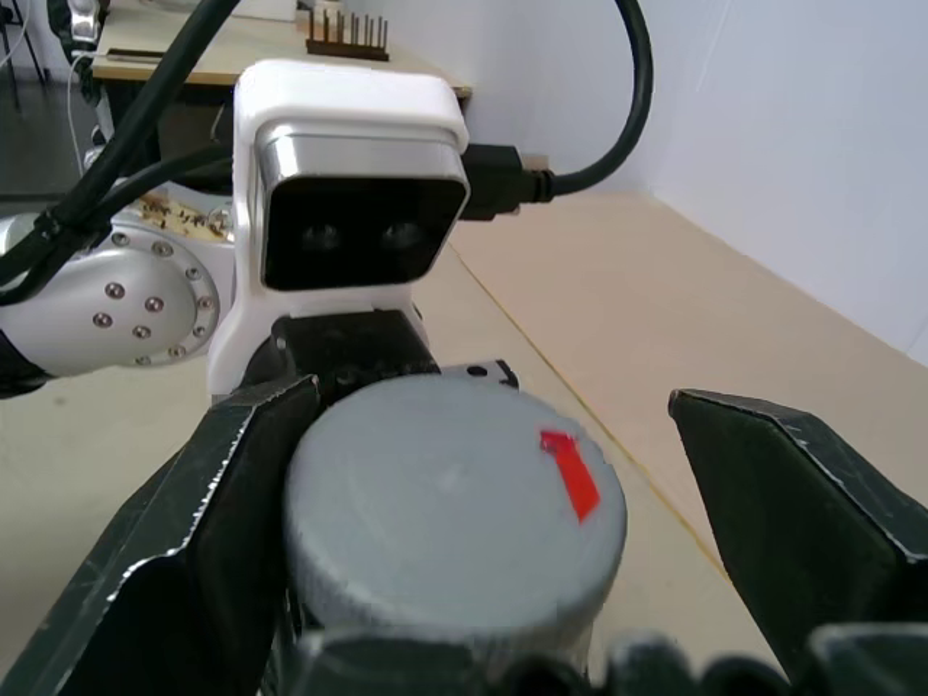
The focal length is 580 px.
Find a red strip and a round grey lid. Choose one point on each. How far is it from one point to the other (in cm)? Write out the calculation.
Red strip: at (558, 442), depth ~ 8.9 cm
Round grey lid: at (429, 518), depth ~ 7.5 cm
Gap in the image plane ~ 2.1 cm
Depth gap = 8.9 - 7.5 = 1.4 cm
Distance = sqrt(gap in the image plane**2 + depth gap**2) = sqrt(2.1**2 + 1.4**2) = 2.5 cm
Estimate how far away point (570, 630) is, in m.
0.07
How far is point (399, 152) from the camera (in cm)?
11.0
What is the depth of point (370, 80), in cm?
11.2
